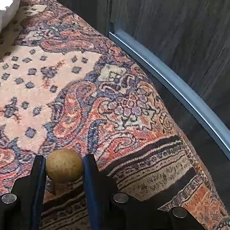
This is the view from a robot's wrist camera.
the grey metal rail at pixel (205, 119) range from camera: 28.5 cm
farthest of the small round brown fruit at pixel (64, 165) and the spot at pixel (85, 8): the spot at pixel (85, 8)
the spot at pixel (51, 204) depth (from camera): 13.9 cm
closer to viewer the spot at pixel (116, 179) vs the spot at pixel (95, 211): the spot at pixel (95, 211)
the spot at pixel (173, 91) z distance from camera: 31.2 cm
